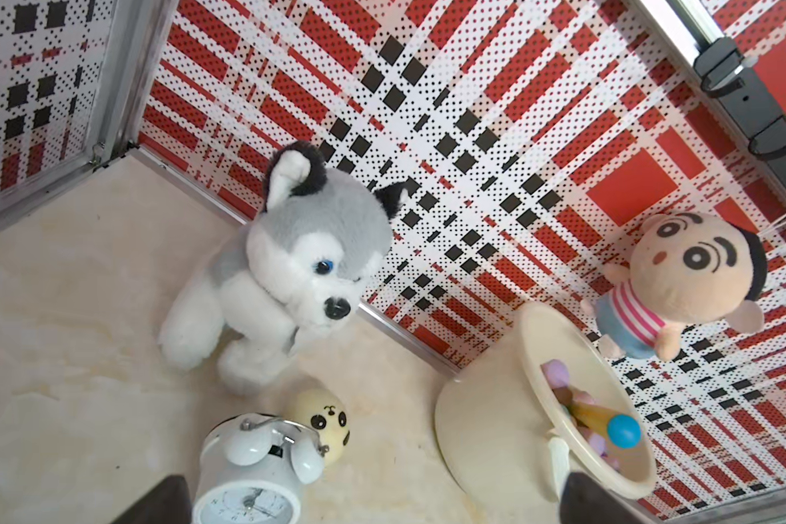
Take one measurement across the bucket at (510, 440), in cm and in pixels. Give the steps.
Physical span ~ 24.4 cm
Edges: (467, 493), (615, 376)
Span in pixels = sqrt((615 - 467)**2 + (493 - 376)**2) = 189 px
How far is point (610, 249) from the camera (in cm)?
50.4
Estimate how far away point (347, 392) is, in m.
0.460
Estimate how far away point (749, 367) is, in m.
0.577
